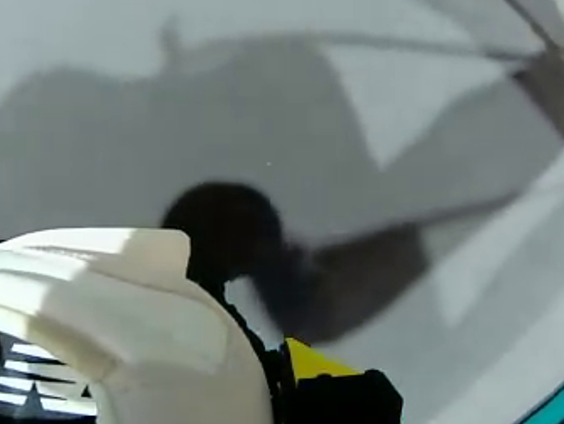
**Now determine: the spot at pixel x=63, y=48 or the spot at pixel x=448, y=274, which is farther from the camera?**
I think the spot at pixel x=448, y=274.

**I'd like to know which is nearer the camera: the spot at pixel x=127, y=156 or the spot at pixel x=365, y=321.**
The spot at pixel x=127, y=156 is nearer.

**quick q: the spot at pixel x=421, y=147 under 50 cm from the cam?**
Yes

